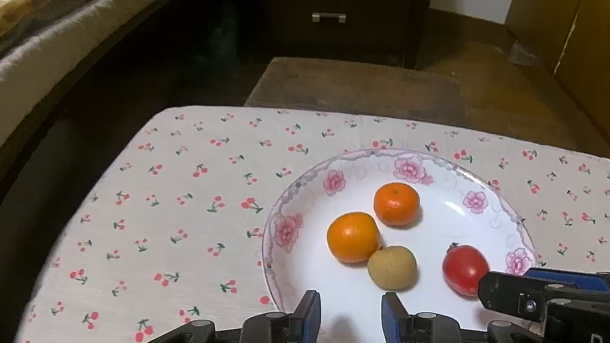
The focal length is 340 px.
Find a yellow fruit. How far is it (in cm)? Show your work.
Position in the image: (391, 266)
Opposite edges: (367, 268), (416, 268)
Size in the image = 416 - 367 = 49 px
Actual size ≈ 3.2 cm
Distance from the camera = focal length · actual size / size in the image = 340 · 3.2 / 49 = 22.2 cm
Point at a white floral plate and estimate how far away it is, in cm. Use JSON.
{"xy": [462, 212], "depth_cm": 27.0}
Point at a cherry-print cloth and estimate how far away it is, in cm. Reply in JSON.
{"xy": [159, 250], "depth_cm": 23.3}
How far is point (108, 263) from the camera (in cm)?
21.7
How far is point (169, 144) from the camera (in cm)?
31.0
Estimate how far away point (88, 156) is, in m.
0.307
